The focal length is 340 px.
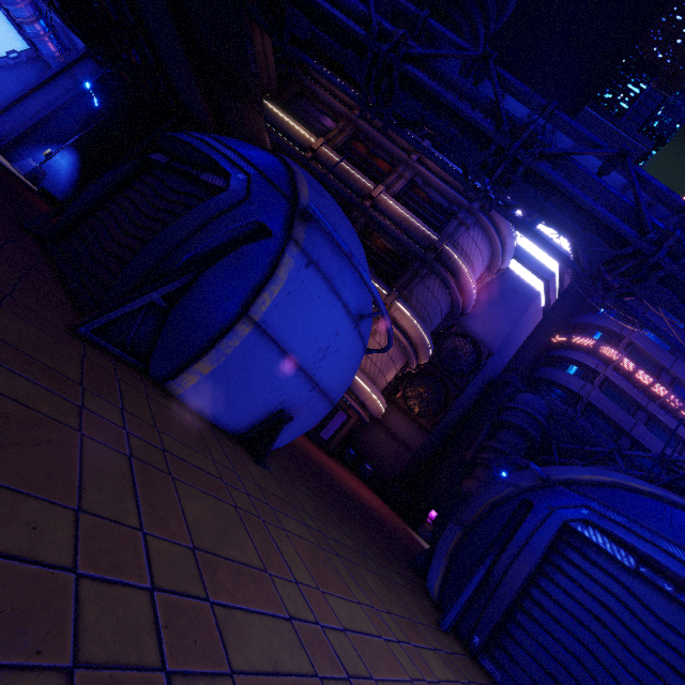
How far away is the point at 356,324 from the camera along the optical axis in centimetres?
714

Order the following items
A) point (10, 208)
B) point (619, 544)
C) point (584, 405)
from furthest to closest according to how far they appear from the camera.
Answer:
1. point (584, 405)
2. point (10, 208)
3. point (619, 544)

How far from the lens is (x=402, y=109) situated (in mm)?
11727

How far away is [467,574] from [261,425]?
17.4 ft

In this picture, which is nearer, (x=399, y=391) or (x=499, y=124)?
(x=499, y=124)

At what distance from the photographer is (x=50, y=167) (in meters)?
20.3

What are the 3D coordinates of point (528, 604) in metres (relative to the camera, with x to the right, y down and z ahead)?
(3.45, 4.86, 6.36)

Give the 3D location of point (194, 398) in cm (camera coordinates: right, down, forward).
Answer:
(-241, 91, 556)

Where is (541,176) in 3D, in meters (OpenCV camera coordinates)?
(6.37, -5.34, 10.99)

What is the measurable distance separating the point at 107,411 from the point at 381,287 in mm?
17307

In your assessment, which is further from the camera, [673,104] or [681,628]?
[673,104]

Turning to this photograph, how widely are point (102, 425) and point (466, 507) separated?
869cm

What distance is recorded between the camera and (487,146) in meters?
11.3

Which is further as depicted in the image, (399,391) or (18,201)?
(399,391)

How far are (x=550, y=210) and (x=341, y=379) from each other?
898cm

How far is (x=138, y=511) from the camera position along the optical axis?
2408mm

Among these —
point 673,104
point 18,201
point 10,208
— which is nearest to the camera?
point 10,208

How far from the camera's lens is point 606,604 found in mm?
6023

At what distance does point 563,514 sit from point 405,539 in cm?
846

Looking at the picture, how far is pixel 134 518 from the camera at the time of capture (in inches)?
90.9

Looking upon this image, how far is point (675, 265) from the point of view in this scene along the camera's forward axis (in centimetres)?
938

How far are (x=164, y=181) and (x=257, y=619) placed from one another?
784 cm

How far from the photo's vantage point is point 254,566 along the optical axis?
2.98 metres
